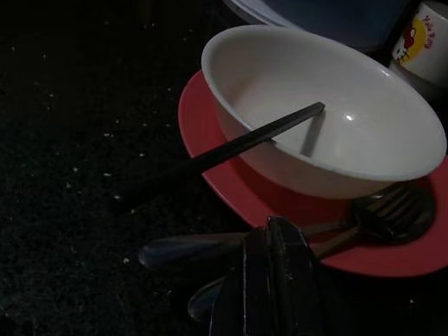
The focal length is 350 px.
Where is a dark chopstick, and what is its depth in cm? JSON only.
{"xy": [144, 191], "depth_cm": 9.5}
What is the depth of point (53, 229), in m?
0.152
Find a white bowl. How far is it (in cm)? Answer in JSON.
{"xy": [378, 135], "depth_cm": 24.4}
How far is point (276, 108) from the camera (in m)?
0.258
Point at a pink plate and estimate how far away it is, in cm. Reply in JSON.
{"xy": [256, 198], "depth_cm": 18.6}
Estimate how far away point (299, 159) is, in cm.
16.2
